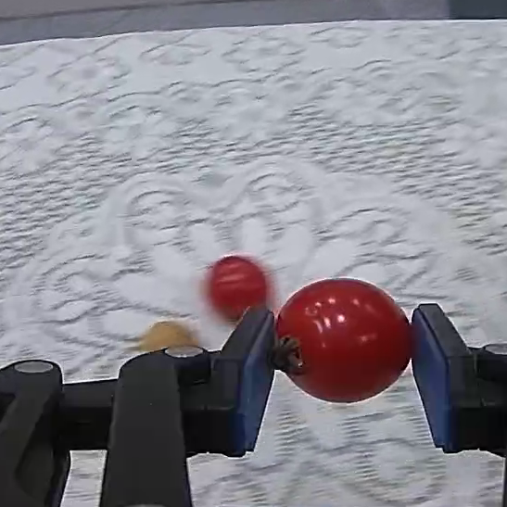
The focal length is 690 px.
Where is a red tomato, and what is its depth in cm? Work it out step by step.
Pixel: (344, 335)
Edge pixels: (343, 279), (343, 402)
Span in pixels = 402 - 279 = 123 px
Physical span ≈ 2.7 cm
Distance = focal length * physical span / span in pixels = 690 * 2.7 / 123 = 15.1 cm
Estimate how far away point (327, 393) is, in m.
0.140
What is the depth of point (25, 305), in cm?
30.5
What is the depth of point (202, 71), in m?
0.504
